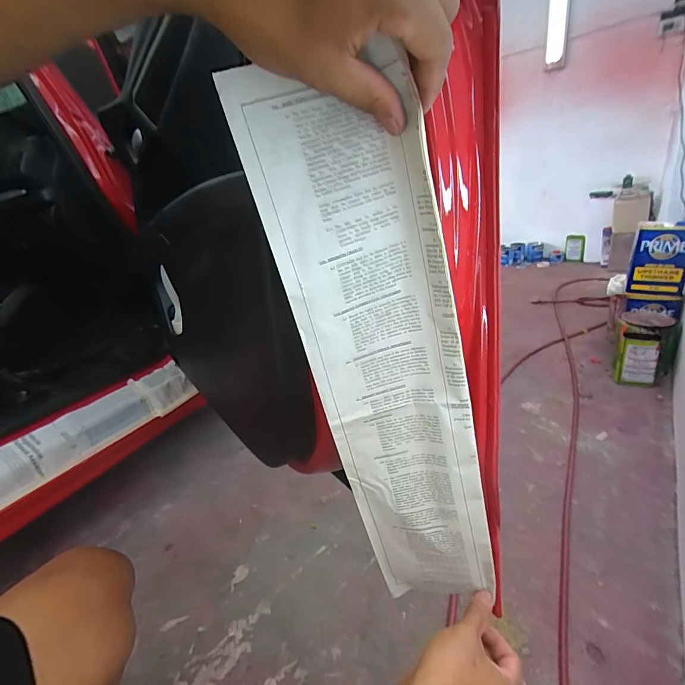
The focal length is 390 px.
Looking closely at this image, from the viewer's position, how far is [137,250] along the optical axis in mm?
1046

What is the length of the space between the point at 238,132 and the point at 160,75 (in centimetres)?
36.4

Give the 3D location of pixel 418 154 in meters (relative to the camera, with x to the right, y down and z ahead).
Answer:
(0.049, -0.122, 0.251)

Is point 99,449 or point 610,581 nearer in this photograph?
point 610,581

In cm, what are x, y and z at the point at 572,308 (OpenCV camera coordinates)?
(124.0, -18.5, 209.9)

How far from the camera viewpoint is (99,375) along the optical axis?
1.326 m

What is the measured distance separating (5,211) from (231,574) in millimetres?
1240

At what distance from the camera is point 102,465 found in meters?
0.983

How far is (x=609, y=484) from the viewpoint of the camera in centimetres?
96.9

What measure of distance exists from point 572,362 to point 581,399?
31.7 centimetres

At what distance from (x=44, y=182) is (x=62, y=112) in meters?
0.187

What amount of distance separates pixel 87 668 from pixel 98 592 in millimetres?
79

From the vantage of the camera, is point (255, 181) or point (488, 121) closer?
point (255, 181)

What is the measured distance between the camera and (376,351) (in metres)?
0.326

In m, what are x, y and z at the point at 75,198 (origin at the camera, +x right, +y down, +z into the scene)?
(-0.733, -0.396, 1.069)

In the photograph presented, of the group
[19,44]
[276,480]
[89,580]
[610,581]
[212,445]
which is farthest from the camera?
[212,445]

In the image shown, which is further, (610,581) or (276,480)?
(276,480)

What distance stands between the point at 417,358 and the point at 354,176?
0.503 feet

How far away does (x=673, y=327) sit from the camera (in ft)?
4.411

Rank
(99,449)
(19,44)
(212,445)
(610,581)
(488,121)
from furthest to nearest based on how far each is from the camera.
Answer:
(212,445), (99,449), (610,581), (488,121), (19,44)

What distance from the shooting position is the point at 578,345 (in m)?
1.723

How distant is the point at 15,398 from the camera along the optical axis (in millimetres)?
1058

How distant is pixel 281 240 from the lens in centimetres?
26.4
